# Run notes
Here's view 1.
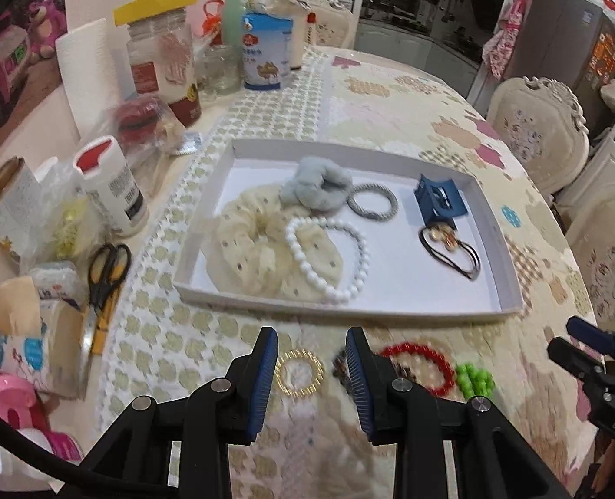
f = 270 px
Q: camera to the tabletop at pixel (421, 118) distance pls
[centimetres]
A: About 47.1 cm
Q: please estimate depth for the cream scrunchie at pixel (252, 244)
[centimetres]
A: About 22.0 cm
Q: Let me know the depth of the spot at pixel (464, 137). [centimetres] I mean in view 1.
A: About 45.4 cm
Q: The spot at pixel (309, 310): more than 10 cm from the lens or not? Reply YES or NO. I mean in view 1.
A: YES
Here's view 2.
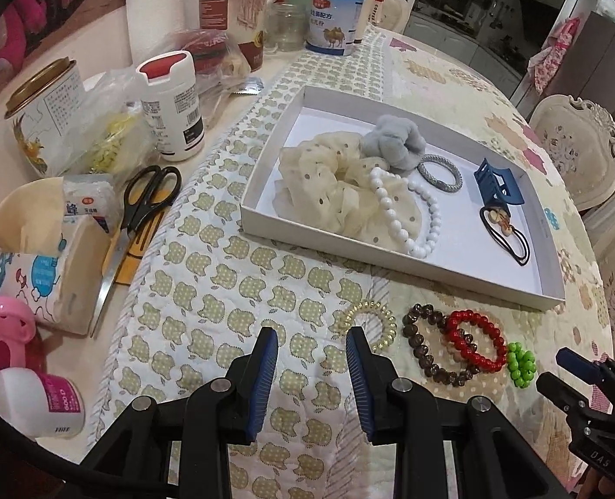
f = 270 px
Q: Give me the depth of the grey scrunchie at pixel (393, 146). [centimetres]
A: About 21.5 cm
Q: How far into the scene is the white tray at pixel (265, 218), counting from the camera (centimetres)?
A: About 18.1 cm
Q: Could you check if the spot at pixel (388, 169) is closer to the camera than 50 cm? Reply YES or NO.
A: YES
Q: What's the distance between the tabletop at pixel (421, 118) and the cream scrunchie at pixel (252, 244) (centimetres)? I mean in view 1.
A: About 46.4 cm
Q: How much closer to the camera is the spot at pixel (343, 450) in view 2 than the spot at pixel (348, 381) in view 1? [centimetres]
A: 5.3 cm
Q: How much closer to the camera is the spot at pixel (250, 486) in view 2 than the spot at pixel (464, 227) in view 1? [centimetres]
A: 18.2 cm
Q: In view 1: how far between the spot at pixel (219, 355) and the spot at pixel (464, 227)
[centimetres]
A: About 31.4 cm
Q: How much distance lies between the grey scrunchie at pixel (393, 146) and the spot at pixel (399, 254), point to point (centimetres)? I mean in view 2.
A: About 10.2 cm
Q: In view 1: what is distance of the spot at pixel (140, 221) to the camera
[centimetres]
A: About 26.1 cm
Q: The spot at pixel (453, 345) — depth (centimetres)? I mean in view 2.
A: About 18.3 cm
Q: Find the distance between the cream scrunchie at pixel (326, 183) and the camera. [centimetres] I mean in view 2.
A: About 19.7 cm
